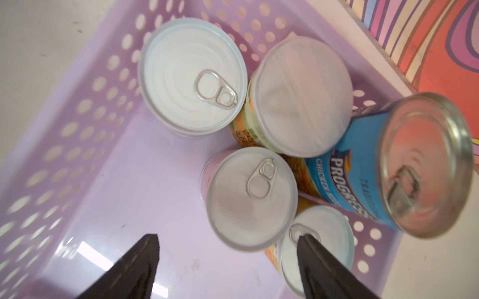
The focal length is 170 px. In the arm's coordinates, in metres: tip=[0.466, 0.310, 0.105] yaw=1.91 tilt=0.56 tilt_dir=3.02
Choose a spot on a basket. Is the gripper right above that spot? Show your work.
Basket: pixel (100, 175)
Spot straight below the gripper: (223, 224)
Offset right in the picture ~ -0.103 m
Offset up in the picture ~ 0.029 m
Picture right, in the arm's axes = (cos(yaw), sin(yaw)) = (cos(1.91), sin(1.91)) = (-0.333, 0.943)
Picture up, in the arm's axes = (-sin(yaw), cos(yaw)) = (-0.943, -0.333)
Move = offset right * picture right + offset up * picture up = -0.103 * (-0.333, 0.943) + 0.029 * (-0.943, -0.333) = (0.007, -0.107) m
Target = tip + move = (0.466, 0.310) + (0.007, -0.107) = (0.473, 0.203) m
Distance to move = sqrt(0.007**2 + (-0.107)**2) = 0.107 m
Lined up (within 0.02 m)? 0.107 >= 0.02, so no
